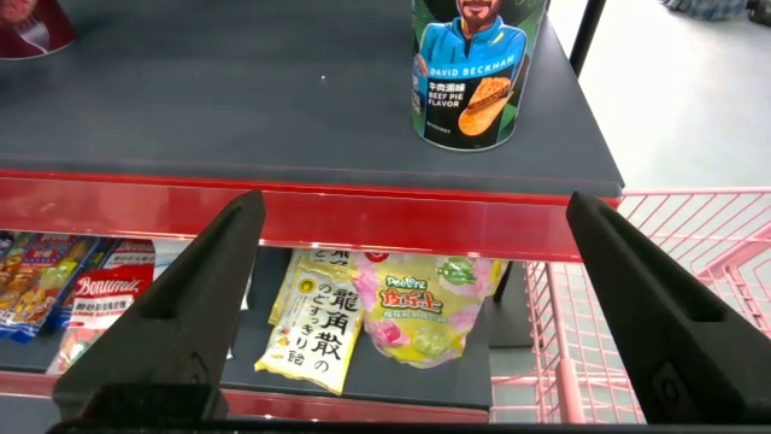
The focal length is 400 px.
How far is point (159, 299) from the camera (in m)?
0.08
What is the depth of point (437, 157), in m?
0.23
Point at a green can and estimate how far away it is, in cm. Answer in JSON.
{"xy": [475, 35], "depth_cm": 18.7}
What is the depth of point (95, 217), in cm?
24.2
